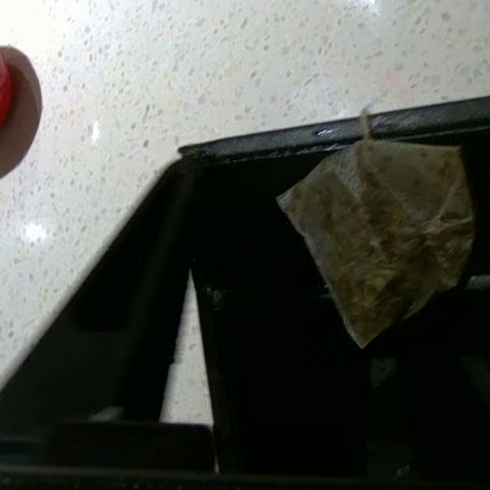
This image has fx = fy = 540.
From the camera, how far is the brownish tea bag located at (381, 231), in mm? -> 112 mm
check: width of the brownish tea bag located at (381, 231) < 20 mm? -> nope
